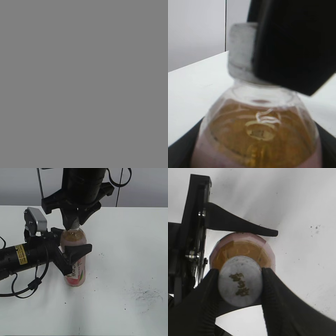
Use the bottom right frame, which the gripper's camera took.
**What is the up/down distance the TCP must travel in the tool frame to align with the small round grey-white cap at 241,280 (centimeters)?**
up 1.0 centimetres

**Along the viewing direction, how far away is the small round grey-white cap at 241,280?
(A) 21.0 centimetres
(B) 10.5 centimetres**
B

